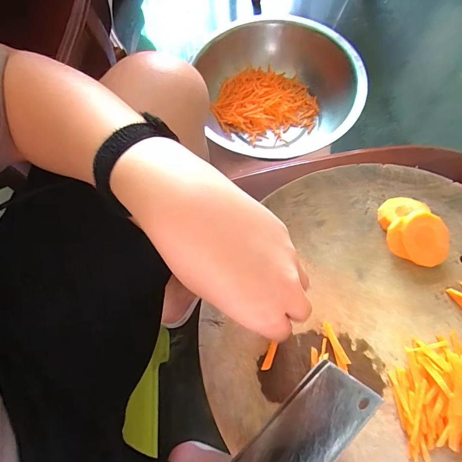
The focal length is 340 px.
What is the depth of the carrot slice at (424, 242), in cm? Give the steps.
Endpoints: (424, 211), (424, 266)
True size ≈ 5.2 cm
Size in the image = 266 - 211 = 55 px
Distance = focal length × true size / size in the image = 340 × 5.2 / 55 = 32.1 cm
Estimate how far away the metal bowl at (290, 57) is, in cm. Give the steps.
Endpoints: (192, 64), (364, 64)
True size ≈ 36.3 cm
Size in the image = 364 - 192 = 172 px
Distance = focal length × true size / size in the image = 340 × 36.3 / 172 = 71.8 cm
